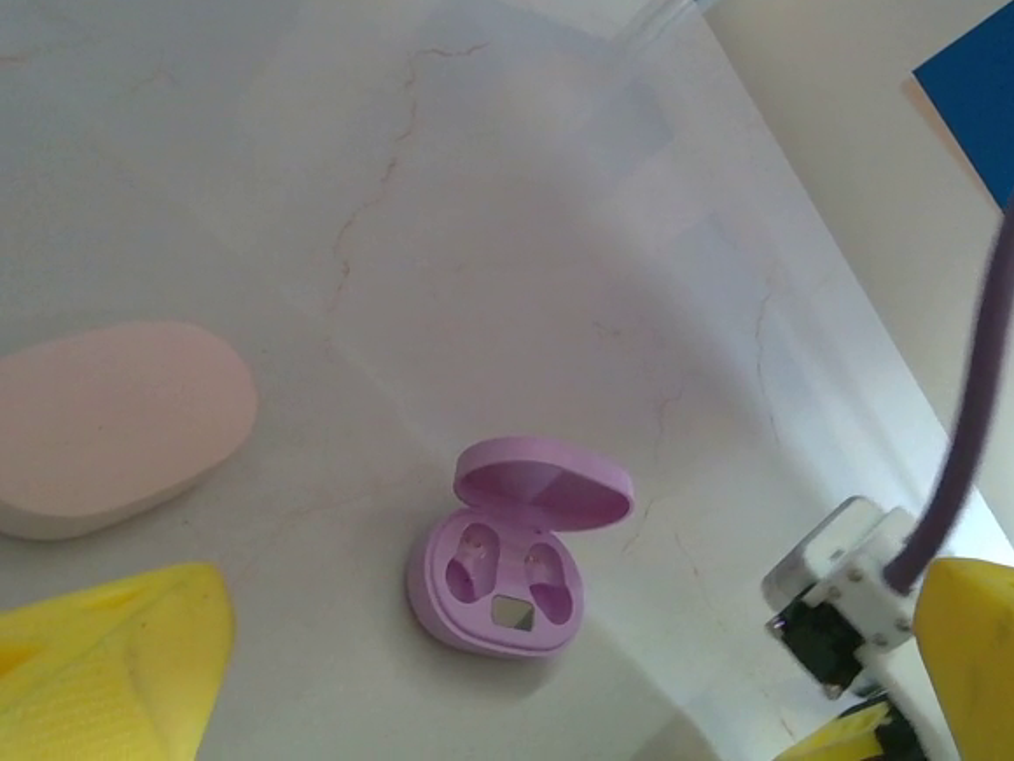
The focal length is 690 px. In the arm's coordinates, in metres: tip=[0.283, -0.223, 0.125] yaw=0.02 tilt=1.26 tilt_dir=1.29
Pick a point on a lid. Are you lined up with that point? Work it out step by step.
Lid: pixel (537, 481)
Where the gripper would land if it went straight down: (249, 723)
Error right in the image ≈ 0.050 m
Error up in the image ≈ 0.063 m
Image right, in the arm's axes = (cos(yaw), sin(yaw)) = (cos(0.02), sin(0.02)) = (1.000, 0.020)
Image up, in the arm's axes = (-sin(yaw), cos(yaw)) = (-0.020, 1.000)
Move = error right × image right + error up × image up = 0.050 × (1.000, 0.020) + 0.063 × (-0.020, 1.000) = (0.049, 0.064) m
Goal = tip + move = (0.283, -0.223) + (0.049, 0.064) = (0.332, -0.159) m
Length of the move = √(0.049² + 0.064²) = 0.081 m
Lined up (within 0.02 m)? 0.081 ≥ 0.02, so no
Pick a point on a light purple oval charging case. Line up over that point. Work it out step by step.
Light purple oval charging case: pixel (495, 585)
Where the gripper would land if it went straight down: (249, 723)
Error right in the image ≈ 0.055 m
Error up in the image ≈ 0.041 m
Image right, in the arm's axes = (cos(yaw), sin(yaw)) = (cos(0.02), sin(0.02)) = (1.000, 0.020)
Image up, in the arm's axes = (-sin(yaw), cos(yaw)) = (-0.020, 1.000)
Move = error right × image right + error up × image up = 0.055 × (1.000, 0.020) + 0.041 × (-0.020, 1.000) = (0.054, 0.042) m
Goal = tip + move = (0.283, -0.223) + (0.054, 0.042) = (0.337, -0.181) m
Length of the move = √(0.054² + 0.042²) = 0.068 m
Already lined up (within 0.02 m)? 0.068 ≥ 0.02, so no
